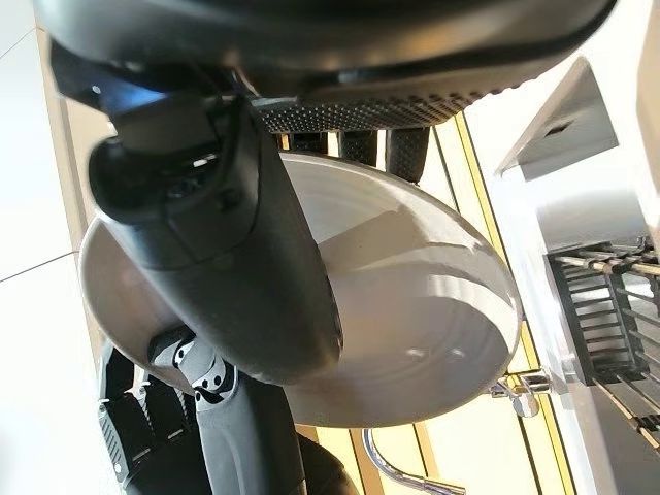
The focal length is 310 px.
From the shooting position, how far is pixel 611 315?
0.481m

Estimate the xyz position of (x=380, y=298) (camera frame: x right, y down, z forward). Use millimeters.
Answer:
(24, 20, 149)

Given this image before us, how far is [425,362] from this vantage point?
17.2 centimetres

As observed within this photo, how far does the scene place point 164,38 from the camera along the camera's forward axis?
0.137 ft

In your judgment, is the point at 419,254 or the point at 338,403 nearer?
the point at 419,254

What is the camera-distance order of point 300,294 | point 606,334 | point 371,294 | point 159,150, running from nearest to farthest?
point 159,150
point 300,294
point 371,294
point 606,334

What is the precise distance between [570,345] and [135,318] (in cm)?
61.5

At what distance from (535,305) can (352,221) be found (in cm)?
55.4

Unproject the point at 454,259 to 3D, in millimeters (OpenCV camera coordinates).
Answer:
(49, 1, 124)

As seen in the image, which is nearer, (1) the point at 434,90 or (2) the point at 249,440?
(1) the point at 434,90

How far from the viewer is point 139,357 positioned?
0.156 metres

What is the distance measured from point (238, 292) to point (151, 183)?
27 millimetres

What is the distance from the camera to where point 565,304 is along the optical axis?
1.676 ft

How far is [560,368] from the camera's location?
51.9 centimetres

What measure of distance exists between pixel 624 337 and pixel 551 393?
5.83 inches

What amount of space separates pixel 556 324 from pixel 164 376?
23.11 inches

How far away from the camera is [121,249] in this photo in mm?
127

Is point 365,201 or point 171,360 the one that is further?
point 171,360

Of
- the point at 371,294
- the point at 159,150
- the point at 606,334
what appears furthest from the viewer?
the point at 606,334

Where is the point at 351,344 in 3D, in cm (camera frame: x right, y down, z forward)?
(1.2, 5.0, 17.8)

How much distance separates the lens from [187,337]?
15.0cm

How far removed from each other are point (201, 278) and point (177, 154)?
0.024m

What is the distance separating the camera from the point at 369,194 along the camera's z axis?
0.107 metres
